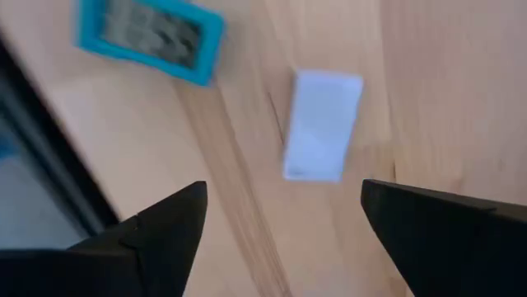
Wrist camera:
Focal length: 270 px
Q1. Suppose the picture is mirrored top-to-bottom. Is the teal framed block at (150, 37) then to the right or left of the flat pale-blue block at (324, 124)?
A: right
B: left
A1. B

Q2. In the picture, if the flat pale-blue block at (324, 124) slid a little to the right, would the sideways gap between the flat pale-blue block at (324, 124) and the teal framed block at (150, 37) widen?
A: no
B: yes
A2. B

